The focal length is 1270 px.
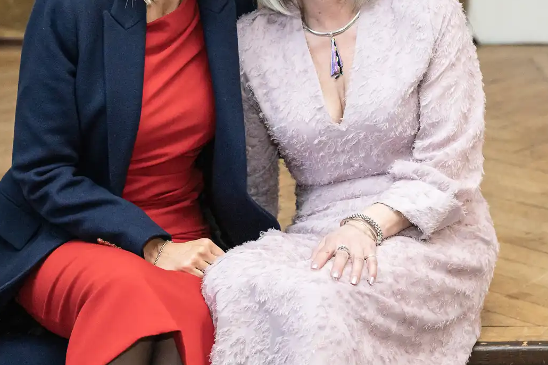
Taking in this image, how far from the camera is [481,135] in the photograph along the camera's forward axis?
2.12m

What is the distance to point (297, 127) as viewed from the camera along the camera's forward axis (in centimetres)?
212

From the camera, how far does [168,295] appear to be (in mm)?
1920

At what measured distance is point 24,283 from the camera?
209 cm

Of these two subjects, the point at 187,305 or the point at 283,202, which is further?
the point at 283,202

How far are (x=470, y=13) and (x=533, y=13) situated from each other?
0.74ft

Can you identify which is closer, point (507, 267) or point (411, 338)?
point (411, 338)

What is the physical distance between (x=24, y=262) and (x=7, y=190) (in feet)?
0.44

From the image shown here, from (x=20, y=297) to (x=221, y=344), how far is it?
0.40 meters

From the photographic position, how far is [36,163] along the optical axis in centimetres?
205

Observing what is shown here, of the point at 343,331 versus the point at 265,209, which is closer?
the point at 343,331

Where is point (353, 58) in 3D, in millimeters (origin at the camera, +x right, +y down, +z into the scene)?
(134, -208, 2127)

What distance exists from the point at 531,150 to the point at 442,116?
1291mm

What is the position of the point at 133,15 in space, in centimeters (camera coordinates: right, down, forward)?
(-23, -27, 208)

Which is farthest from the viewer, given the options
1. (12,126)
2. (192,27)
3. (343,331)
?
(12,126)

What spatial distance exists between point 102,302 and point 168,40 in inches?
18.9

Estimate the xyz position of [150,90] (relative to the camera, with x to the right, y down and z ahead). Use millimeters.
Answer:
(-206, -153, 2107)

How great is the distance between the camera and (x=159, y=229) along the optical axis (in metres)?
2.04

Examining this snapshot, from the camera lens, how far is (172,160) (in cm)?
215

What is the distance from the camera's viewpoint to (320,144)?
6.96 feet

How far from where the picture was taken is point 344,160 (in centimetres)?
213

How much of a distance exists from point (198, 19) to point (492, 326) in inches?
29.5

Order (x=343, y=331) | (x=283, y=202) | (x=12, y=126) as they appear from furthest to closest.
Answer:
(x=12, y=126) → (x=283, y=202) → (x=343, y=331)
